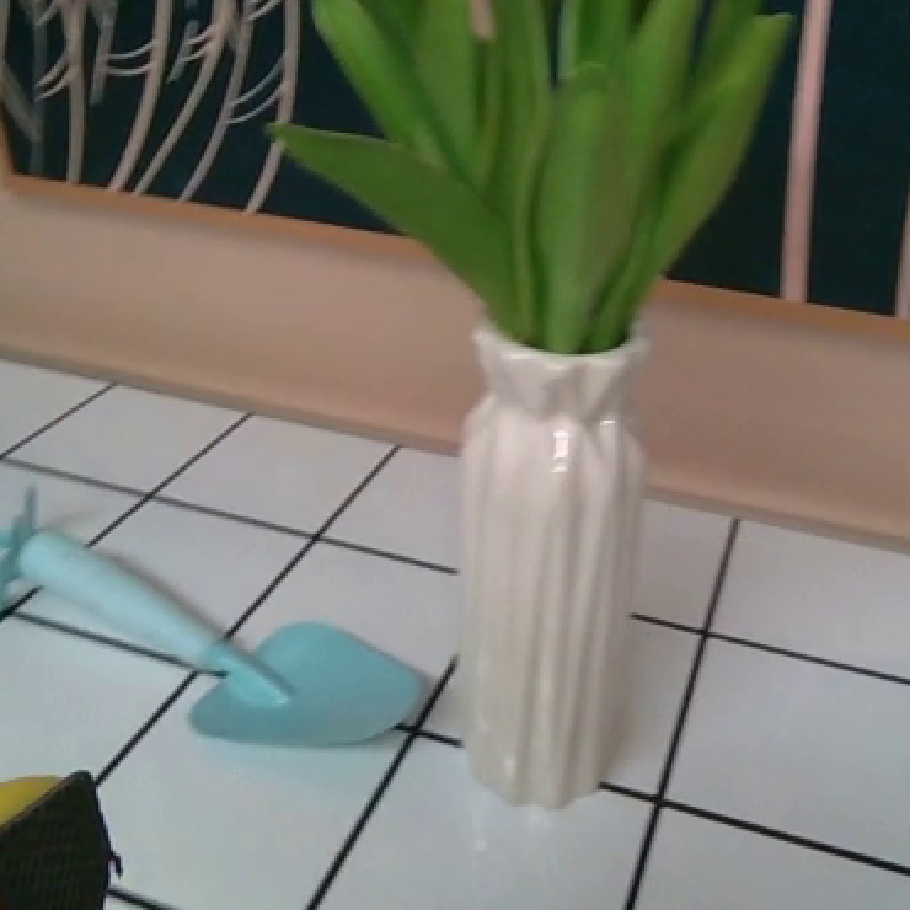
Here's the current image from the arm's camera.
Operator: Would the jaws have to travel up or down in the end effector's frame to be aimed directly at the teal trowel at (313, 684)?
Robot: Down
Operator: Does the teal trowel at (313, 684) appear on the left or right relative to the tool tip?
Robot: Left
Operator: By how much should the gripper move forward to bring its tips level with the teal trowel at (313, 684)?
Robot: 9.7 in
